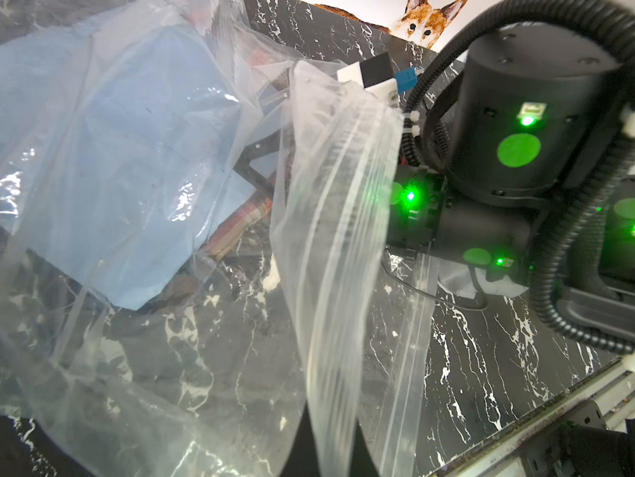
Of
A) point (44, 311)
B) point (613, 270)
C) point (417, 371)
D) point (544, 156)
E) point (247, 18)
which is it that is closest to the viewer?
point (544, 156)

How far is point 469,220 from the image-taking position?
0.147 m

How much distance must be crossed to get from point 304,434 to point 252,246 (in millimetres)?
235

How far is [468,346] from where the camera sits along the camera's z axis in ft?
1.175

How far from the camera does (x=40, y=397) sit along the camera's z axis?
200 millimetres

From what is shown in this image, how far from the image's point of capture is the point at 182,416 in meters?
0.224

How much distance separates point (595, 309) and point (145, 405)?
301 mm

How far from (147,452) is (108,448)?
2.5 centimetres

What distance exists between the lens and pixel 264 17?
428 mm

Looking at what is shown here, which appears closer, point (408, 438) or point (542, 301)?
point (542, 301)

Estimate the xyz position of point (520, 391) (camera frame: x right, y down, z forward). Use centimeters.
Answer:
(28.9, 20.3, 36.6)

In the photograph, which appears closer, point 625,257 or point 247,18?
point 625,257

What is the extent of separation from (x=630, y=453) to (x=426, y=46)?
2.476 feet

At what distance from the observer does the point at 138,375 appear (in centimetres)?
22.3

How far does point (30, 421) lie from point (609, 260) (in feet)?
1.212

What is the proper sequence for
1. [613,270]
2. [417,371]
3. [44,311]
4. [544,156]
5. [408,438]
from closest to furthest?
[544,156] → [613,270] → [44,311] → [408,438] → [417,371]

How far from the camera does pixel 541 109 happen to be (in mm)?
96

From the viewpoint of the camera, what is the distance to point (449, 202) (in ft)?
0.493

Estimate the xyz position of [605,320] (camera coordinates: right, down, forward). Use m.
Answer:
(0.143, 0.038, 0.125)

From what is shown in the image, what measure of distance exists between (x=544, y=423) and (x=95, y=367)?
0.527 m

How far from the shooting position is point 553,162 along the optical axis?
11.1 centimetres

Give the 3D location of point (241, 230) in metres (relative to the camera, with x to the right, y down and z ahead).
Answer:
(-0.081, -0.009, 0.295)

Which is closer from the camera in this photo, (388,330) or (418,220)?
(418,220)
